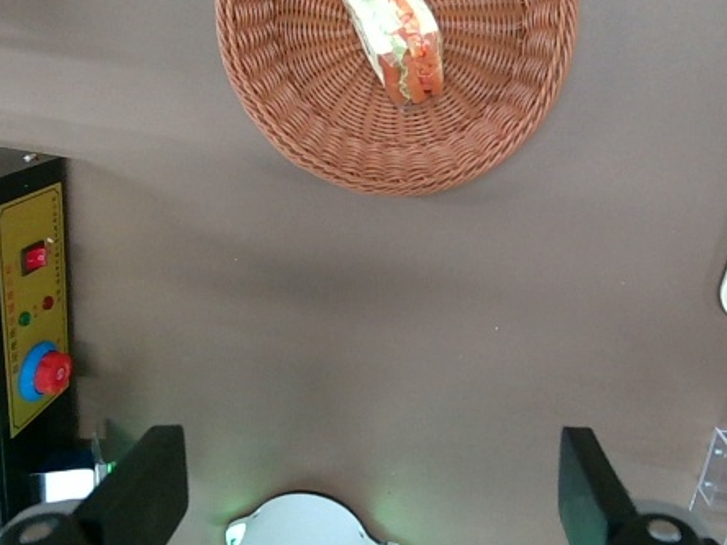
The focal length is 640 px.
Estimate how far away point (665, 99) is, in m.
0.573
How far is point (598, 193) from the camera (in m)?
0.603
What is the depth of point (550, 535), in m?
0.727
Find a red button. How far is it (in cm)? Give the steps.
Pixel: (54, 367)
Opposite edges: (48, 393), (58, 351)
Apparent size = sqrt((58 - 48)^2 + (393 - 351)^2) = 43 px
Real size: about 4.0 cm
Depth = focal length * real size / apparent size = 640 * 4.0 / 43 = 59.5 cm
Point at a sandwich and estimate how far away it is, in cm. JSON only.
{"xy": [393, 20], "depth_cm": 44.9}
